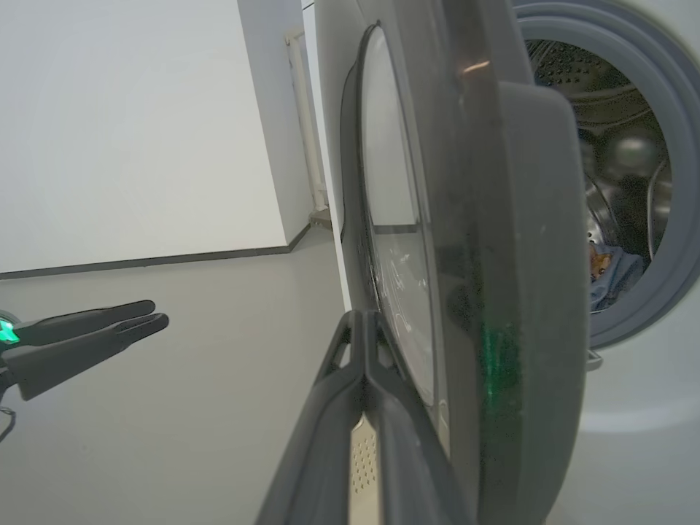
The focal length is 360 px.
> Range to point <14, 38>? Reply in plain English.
Approximately 5 feet.
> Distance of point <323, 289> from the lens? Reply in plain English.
Around 4 feet.
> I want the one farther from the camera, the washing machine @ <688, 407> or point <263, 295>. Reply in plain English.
Point <263, 295> is farther.
